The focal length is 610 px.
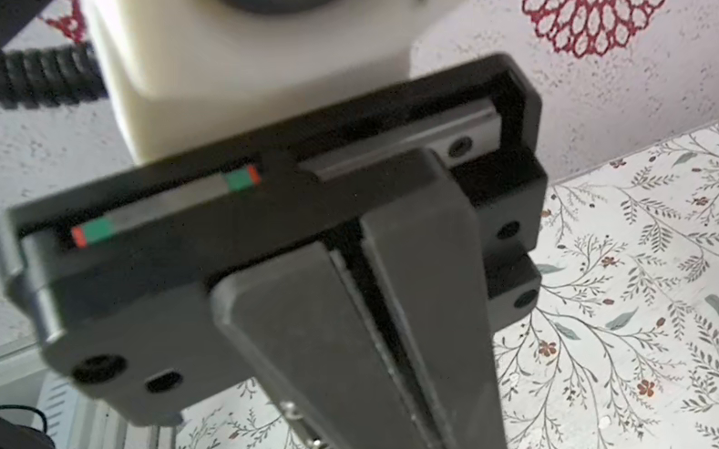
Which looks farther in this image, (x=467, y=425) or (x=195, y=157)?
(x=195, y=157)

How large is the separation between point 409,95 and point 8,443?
1.240 ft

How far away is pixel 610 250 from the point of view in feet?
1.740

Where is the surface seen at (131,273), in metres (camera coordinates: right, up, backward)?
(-0.034, -0.009, -0.114)

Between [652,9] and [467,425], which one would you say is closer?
[467,425]

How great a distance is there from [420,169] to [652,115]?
2.139 ft

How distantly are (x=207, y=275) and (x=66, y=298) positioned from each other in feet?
0.065

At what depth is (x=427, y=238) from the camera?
11.2 centimetres

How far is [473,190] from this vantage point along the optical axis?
14.0 cm

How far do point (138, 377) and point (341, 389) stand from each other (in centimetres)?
4.1

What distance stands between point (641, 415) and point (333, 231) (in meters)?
0.371

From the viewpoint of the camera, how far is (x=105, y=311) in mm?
111

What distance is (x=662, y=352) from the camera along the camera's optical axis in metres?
0.430

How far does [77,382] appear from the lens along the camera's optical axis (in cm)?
11.9

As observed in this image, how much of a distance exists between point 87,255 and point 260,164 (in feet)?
0.101

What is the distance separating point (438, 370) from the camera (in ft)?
0.342

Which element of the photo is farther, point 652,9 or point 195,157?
point 652,9

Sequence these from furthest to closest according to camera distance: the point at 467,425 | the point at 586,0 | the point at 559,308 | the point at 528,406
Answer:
the point at 586,0, the point at 559,308, the point at 528,406, the point at 467,425

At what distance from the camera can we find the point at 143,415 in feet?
0.489

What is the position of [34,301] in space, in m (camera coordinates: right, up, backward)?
(-0.047, -0.013, -0.115)

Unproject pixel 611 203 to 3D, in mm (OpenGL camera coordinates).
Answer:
(247, 23, -576)

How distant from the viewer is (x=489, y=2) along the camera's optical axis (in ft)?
1.987

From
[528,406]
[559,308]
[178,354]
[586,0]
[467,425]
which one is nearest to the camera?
[467,425]
